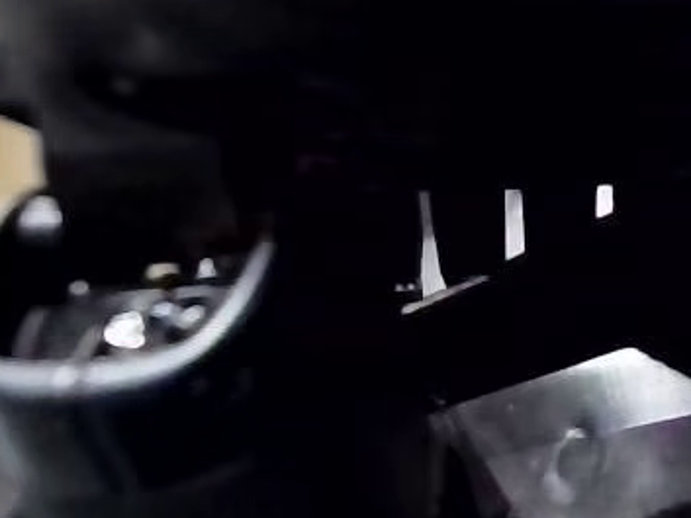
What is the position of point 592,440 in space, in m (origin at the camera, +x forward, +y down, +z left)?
(0.134, 0.045, -0.060)

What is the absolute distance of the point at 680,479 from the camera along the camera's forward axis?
11.8cm

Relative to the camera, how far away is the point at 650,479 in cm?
12.2

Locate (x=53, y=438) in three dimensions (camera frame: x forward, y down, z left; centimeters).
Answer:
(6.0, 1.7, 2.6)

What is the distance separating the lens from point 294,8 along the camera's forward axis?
54 millimetres

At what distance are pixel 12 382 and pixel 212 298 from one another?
1.9cm

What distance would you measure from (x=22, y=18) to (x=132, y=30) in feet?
0.035

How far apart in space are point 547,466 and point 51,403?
11.7 cm

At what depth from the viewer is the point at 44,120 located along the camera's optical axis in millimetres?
66

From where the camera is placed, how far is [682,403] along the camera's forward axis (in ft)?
0.405

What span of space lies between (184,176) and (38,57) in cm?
1.7

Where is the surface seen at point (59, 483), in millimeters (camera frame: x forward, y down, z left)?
(64, 22, 27)

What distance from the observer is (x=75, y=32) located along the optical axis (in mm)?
60

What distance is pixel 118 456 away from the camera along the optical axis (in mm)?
60

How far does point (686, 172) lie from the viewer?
0.064 meters

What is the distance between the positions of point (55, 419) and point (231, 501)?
0.018 metres

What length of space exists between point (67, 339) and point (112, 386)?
0.41 inches

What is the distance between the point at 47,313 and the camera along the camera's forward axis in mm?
68
